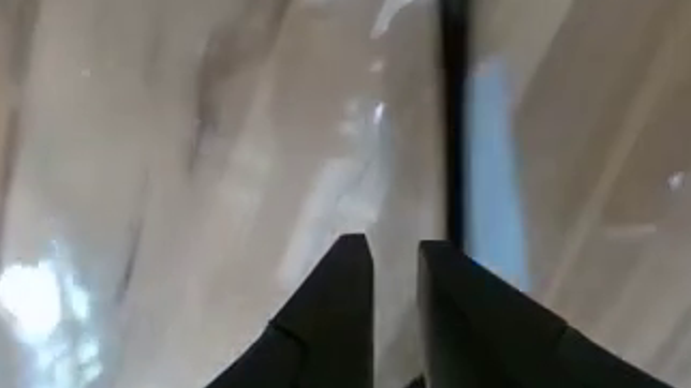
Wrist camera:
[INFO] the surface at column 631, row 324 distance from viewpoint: 0.132 meters
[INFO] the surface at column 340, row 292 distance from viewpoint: 0.084 meters
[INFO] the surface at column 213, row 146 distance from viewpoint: 0.138 meters
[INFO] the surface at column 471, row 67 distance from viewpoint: 0.121 meters
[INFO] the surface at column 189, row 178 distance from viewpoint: 0.142 meters
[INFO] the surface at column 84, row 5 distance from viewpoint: 0.133 meters
